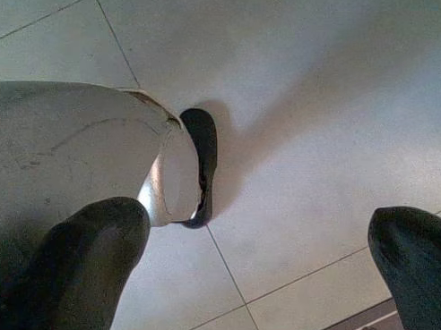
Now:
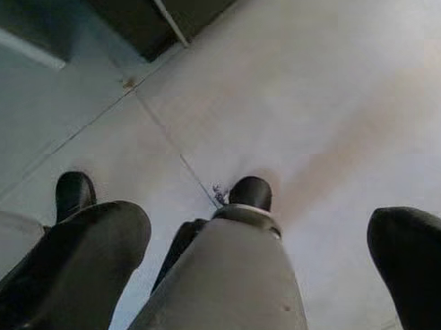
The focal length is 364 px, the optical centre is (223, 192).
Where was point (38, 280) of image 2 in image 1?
on the gripper
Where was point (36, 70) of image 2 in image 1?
out of view
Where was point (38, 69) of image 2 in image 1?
out of view
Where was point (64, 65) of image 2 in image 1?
out of view
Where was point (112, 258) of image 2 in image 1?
on the gripper
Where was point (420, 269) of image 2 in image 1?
on the gripper
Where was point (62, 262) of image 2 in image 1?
on the gripper
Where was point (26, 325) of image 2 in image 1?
on the gripper
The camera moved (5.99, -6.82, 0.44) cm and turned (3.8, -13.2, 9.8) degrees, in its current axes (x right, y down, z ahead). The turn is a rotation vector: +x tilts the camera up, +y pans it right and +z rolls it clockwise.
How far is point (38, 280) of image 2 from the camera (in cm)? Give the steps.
In image 1: it moves with the camera, so can't triangulate
Depth ≈ 6.3 cm
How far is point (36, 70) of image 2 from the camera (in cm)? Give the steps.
In image 1: out of view, so can't triangulate
Depth ≈ 61.1 cm
